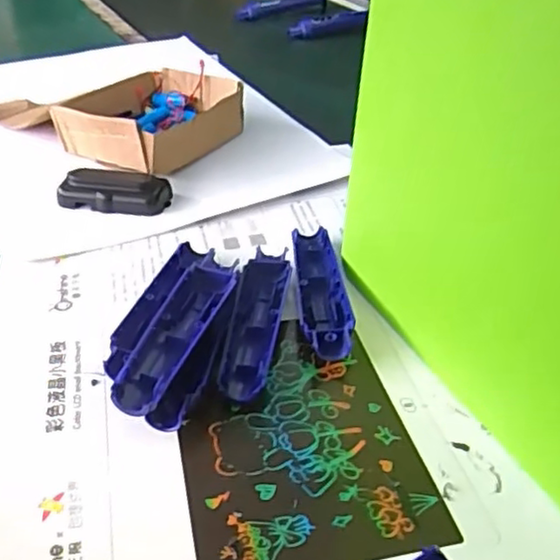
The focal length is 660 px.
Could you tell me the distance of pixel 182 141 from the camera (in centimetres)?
70.7

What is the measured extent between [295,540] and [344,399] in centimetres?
11.8

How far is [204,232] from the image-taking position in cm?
63.5

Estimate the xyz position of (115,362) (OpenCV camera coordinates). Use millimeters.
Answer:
(-113, 57, 447)

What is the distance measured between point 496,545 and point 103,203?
0.47 m

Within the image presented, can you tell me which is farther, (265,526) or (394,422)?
(394,422)

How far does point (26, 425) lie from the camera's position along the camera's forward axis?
16.50 inches

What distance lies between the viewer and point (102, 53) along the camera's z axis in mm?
1077

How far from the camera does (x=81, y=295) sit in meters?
0.54

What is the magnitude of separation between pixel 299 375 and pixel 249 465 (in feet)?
0.29

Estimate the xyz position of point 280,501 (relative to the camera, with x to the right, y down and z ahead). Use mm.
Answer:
(0, 131, 379)

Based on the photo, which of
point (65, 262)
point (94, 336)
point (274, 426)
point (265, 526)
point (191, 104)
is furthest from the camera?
point (191, 104)

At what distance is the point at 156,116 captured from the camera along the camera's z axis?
80.8cm

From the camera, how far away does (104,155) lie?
2.371ft

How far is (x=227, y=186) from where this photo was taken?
2.326 feet

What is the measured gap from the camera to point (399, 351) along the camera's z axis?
49.5 centimetres

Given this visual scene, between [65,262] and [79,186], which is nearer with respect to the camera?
[65,262]

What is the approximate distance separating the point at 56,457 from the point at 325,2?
111.0 cm

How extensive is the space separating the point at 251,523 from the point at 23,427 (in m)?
0.17

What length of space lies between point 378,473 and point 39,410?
0.23 metres

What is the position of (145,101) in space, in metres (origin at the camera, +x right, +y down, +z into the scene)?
(-0.169, -0.223, 0.847)

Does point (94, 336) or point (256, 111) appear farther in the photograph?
point (256, 111)

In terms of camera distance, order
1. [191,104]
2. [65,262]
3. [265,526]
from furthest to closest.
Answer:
[191,104] → [65,262] → [265,526]
